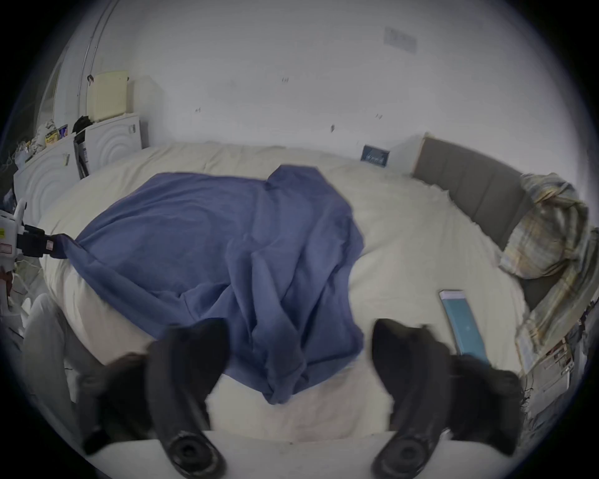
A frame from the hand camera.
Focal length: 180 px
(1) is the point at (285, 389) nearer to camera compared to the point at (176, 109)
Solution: Yes.
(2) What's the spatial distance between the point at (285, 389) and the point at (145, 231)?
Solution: Around 34.4 cm.
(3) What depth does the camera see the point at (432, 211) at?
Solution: Around 45.8 cm.
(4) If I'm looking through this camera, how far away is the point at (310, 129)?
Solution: Around 97.8 cm.
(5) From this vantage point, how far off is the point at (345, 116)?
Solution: Around 89.8 cm.
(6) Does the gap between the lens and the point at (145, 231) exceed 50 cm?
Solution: No.
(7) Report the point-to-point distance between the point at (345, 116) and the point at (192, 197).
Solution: Around 100.6 cm.
